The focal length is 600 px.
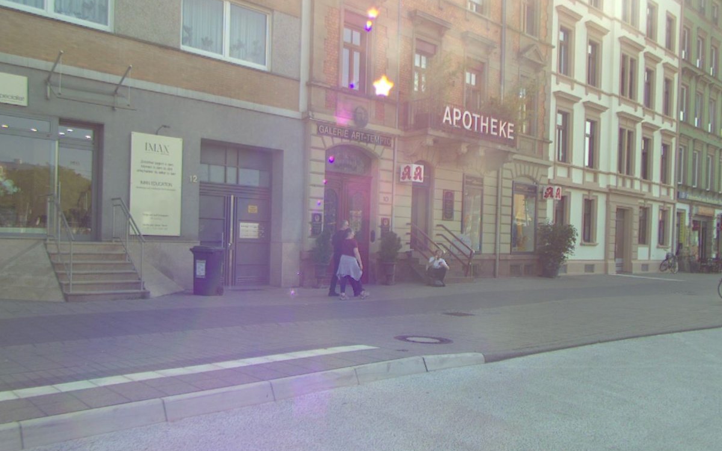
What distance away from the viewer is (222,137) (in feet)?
47.7

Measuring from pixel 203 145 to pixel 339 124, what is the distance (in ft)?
13.4

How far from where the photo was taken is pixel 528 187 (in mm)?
24187

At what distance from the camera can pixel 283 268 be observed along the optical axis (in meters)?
15.8

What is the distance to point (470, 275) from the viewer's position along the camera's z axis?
21.7 m

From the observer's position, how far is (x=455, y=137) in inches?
771

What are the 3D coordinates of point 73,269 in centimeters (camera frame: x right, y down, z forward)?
(-553, 80, 1098)

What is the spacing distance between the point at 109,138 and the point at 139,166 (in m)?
0.86

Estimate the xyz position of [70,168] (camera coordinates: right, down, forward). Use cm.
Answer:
(-989, -187, 1949)

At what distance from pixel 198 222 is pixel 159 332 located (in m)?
7.32

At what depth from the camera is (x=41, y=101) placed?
1154 cm

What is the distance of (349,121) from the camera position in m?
17.1

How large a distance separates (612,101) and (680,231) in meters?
10.3

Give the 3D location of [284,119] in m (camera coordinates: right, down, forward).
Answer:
(-2.06, -2.71, 15.90)

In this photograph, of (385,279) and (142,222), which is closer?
(142,222)

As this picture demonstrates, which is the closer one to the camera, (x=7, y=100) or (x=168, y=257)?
(x=7, y=100)

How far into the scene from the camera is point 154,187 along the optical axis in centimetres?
1320

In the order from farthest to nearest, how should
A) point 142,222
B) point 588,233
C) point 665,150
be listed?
point 665,150 > point 588,233 > point 142,222

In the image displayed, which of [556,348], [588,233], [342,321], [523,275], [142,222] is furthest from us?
[588,233]

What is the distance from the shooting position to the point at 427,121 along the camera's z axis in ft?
60.9

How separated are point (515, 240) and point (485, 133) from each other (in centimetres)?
594

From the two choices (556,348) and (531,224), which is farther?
(531,224)

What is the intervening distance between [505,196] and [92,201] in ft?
50.0
